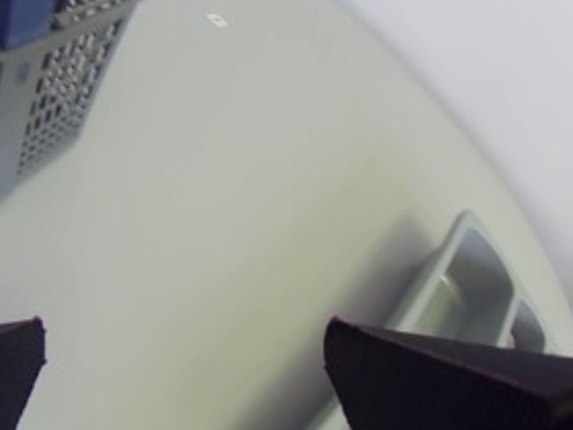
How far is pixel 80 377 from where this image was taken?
0.201 meters

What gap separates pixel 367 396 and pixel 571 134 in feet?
2.046

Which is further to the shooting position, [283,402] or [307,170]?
[307,170]

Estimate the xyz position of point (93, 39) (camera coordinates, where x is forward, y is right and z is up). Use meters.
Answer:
(0.176, -0.080, 0.076)

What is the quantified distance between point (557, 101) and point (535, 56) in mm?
67

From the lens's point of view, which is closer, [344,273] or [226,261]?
[226,261]

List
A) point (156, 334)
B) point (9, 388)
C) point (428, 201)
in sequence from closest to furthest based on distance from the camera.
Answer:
point (9, 388)
point (156, 334)
point (428, 201)

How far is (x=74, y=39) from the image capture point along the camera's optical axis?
16.1cm

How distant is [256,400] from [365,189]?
0.220m

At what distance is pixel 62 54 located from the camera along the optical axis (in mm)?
162

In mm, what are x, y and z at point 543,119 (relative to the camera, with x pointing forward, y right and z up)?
(572, 366, 128)

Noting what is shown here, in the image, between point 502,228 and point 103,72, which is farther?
point 502,228

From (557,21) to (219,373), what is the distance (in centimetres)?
57.8

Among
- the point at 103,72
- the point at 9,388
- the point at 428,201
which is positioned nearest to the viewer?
the point at 9,388

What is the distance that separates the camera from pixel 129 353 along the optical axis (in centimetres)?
22.2

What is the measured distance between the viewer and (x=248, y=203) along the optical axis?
32.1 centimetres

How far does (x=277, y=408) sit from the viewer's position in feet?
0.839

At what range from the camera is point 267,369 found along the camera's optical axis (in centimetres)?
26.4

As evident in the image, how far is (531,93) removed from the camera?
565 mm

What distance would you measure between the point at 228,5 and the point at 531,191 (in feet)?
1.630

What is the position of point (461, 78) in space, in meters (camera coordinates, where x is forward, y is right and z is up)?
(0.606, 0.253, 0.186)

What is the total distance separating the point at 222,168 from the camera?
1.060 ft

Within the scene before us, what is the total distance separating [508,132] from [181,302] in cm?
54.5
